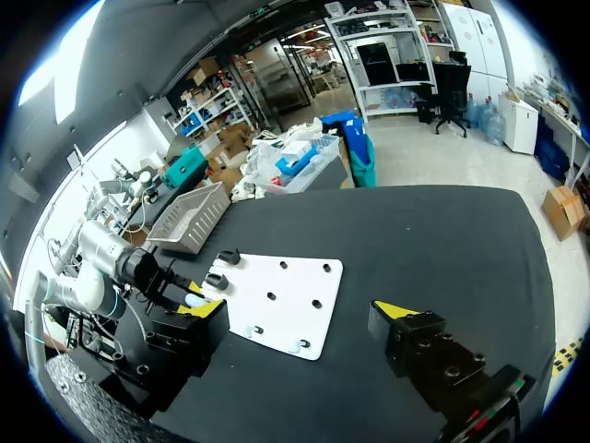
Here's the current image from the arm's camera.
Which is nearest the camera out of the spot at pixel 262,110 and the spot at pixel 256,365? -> The spot at pixel 256,365
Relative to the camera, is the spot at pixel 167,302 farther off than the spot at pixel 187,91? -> Nope
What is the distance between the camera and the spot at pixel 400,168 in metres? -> 1.55 m
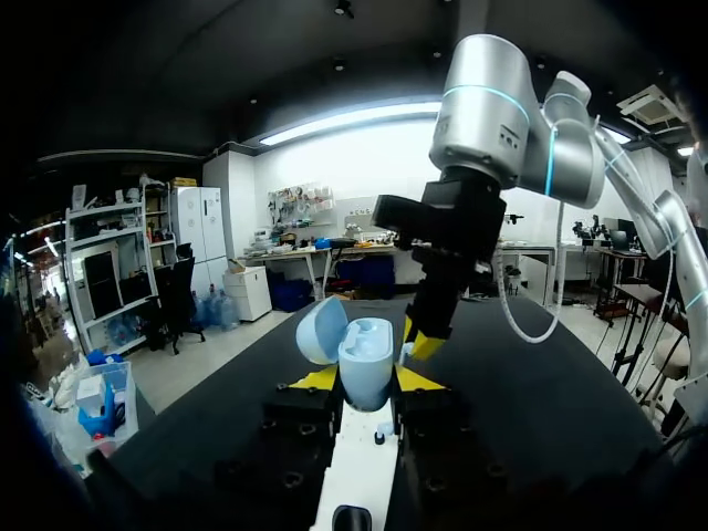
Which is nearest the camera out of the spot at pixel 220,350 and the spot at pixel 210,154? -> The spot at pixel 220,350
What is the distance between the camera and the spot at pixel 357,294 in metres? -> 2.80 m
